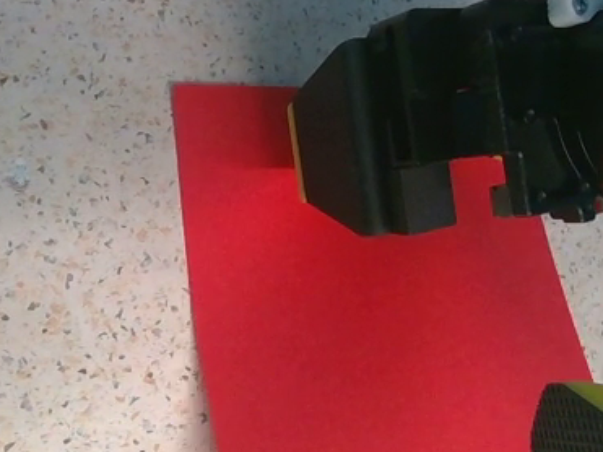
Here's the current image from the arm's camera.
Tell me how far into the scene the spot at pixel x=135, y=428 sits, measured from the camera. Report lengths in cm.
20.9 centimeters

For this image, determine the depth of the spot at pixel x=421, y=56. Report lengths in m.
0.180 meters

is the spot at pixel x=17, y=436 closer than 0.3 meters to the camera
Yes

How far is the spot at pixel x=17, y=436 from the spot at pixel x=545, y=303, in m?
0.238 meters

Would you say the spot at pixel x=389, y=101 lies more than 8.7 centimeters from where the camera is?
Yes

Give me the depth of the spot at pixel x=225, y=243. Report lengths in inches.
9.0 inches

